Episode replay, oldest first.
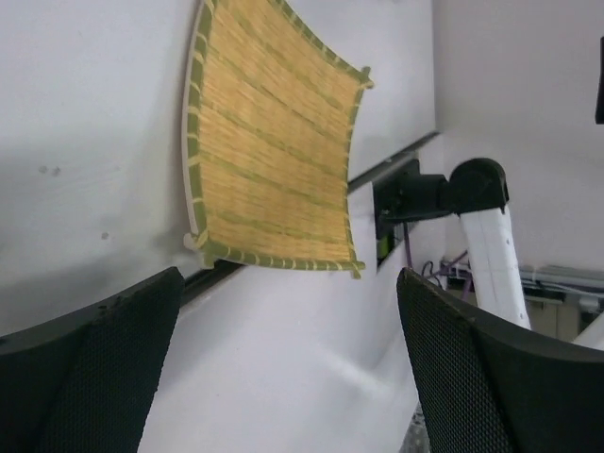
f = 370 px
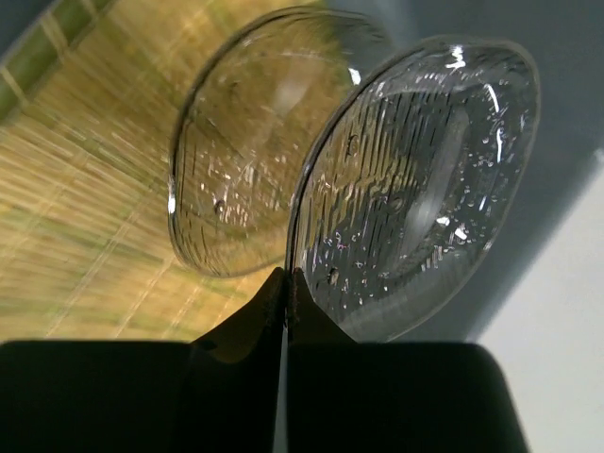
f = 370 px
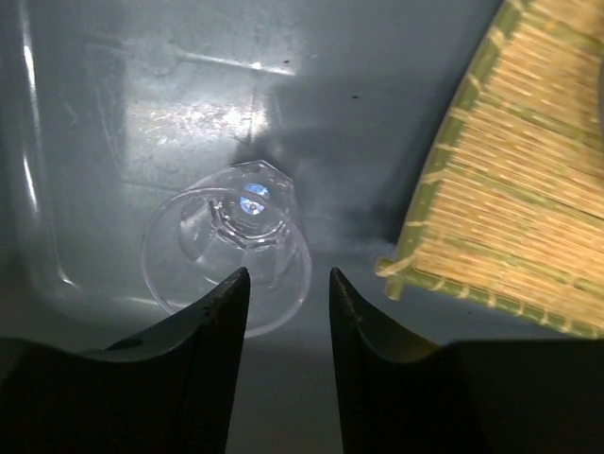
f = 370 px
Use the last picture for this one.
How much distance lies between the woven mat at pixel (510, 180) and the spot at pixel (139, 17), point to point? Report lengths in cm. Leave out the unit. 19.8
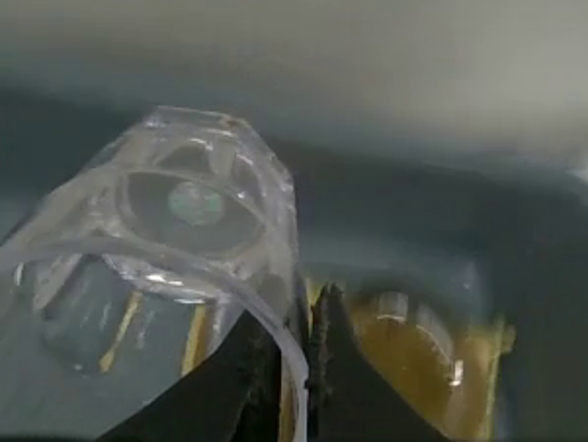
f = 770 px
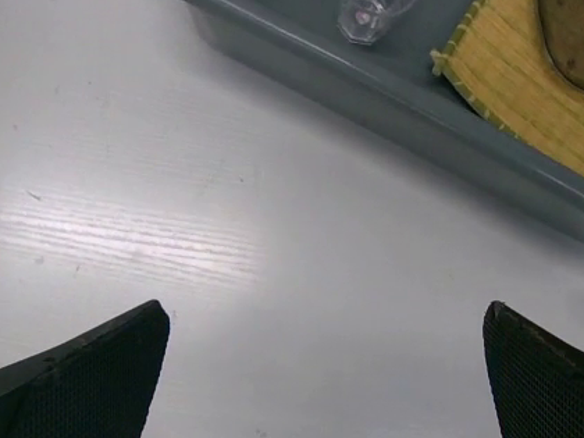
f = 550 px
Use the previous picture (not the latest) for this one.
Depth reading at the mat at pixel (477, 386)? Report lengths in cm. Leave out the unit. 58.9
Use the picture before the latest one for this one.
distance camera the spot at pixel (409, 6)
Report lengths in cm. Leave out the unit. 45.2
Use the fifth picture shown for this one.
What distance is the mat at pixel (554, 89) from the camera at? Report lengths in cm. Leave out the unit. 51.1
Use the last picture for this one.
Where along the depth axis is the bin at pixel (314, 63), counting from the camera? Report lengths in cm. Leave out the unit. 36.0
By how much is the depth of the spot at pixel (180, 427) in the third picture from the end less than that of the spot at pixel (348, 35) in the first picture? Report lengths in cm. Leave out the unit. 33.1
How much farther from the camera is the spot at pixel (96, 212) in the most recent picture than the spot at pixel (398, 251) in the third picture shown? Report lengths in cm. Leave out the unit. 26.5
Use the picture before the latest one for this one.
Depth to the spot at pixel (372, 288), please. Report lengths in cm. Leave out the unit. 59.1
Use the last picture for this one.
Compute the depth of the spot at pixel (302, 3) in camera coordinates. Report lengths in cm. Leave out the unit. 50.6
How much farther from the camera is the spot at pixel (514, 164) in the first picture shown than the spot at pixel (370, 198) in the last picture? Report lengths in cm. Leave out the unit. 22.7
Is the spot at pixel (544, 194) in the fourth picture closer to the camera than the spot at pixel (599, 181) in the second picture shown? No.
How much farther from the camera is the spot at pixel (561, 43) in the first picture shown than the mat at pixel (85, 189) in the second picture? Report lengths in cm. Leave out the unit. 46.6
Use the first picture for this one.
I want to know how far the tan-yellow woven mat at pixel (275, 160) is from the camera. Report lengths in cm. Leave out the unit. 29.2
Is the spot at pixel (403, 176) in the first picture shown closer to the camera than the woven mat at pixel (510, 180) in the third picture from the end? No.
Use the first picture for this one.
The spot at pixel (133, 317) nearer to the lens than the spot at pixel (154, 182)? Yes.
